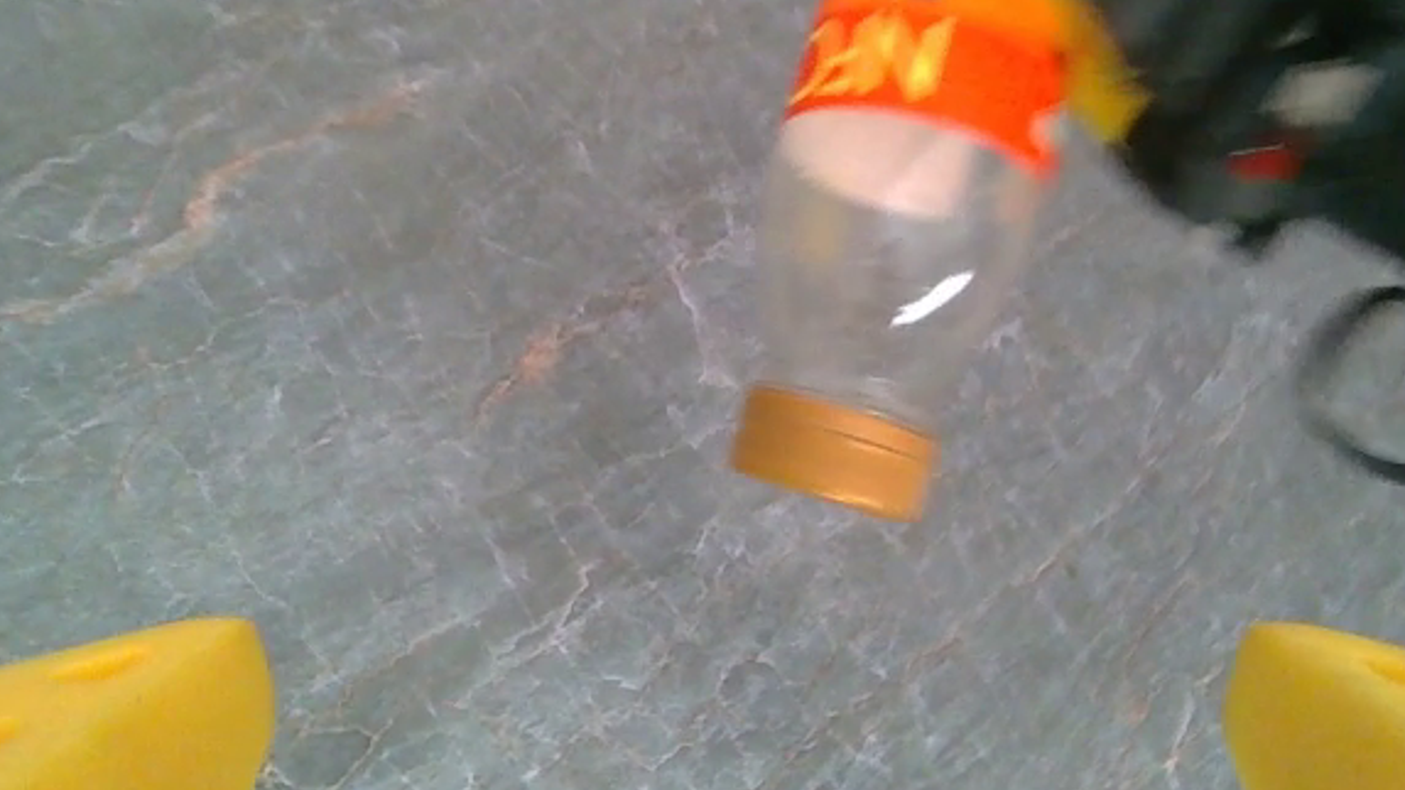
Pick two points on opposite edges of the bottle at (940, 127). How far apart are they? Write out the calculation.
Physical span ≈ 5.5 cm
Edge pixels: (799, 83), (1054, 163)
Span in the image = √((1054 - 799)² + (163 - 83)²) = 267 px
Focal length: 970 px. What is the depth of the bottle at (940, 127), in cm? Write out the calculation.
Depth = focal length × physical span / span in the image = 970 × 5.5 / 267 = 20.0 cm
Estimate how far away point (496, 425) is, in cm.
31.5
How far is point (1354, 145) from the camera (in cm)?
16.6
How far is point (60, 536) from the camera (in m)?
0.256
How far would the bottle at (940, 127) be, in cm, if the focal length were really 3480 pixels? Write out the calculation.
Depth = focal length × physical span / span in the image = 3480 × 5.5 / 267 = 71.7 cm
